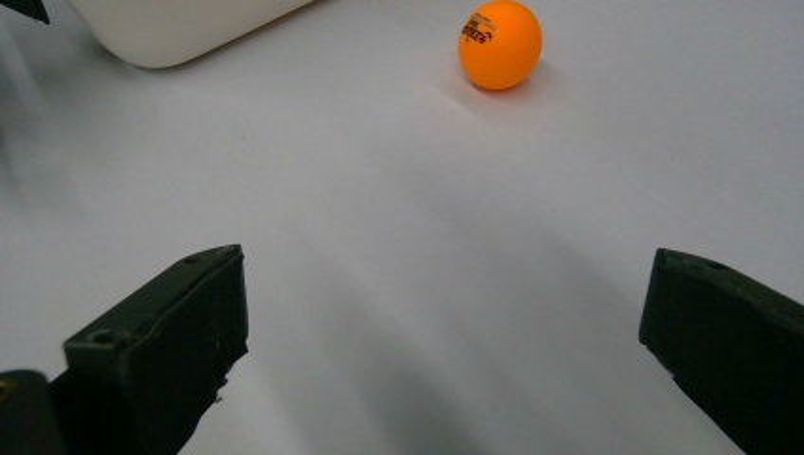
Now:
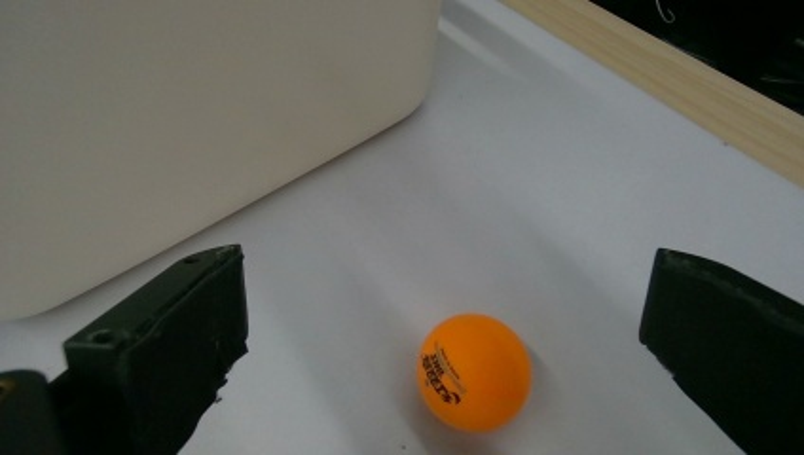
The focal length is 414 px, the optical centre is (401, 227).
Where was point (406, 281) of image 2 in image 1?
[442, 33]
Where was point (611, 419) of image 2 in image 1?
[607, 87]
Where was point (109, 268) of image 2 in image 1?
[220, 27]
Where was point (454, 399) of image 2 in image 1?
[487, 37]
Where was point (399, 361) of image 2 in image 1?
[442, 72]
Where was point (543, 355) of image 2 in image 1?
[552, 61]
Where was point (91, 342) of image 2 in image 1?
on the gripper
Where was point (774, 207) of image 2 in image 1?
out of view
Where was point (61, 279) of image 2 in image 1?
[190, 27]
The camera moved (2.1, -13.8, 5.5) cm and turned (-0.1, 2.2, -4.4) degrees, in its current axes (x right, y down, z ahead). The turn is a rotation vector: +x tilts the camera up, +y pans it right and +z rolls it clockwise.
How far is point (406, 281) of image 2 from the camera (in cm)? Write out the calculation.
Same point in image 1: (442, 33)
Lens distortion: small
With the camera's turn undone = (442, 33) rotated by (0.1, -2.2, 4.4) degrees = (441, 36)
Shift in y = 36 - 281 = -245 px
Pixels from centre = 36 - 227 = -191 px
Depth = (focal length * move down - pixels from centre * move ahead) / shift = (414 * (-13.8) - (-191) * 5.5) / (-245) = (-5713.2 - (-1050.5)) / (-245) = -4662.7 / (-245) = 19.0 cm
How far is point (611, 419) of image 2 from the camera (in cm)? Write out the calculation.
Same point in image 1: (607, 87)
Lens distortion: small
With the camera's turn undone = (607, 87) rotated by (0.1, -2.2, 4.4) degrees = (598, 104)
Shift in y = 104 - 419 = -315 px
Pixels from centre = 104 - 227 = -123 px
Depth = (focal length * move down - pixels from centre * move ahead) / shift = (414 * (-13.8) - (-123) * 5.5) / (-315) = (-5713.2 - (-676.5)) / (-315) = -5036.7 / (-315) = 16.0 cm
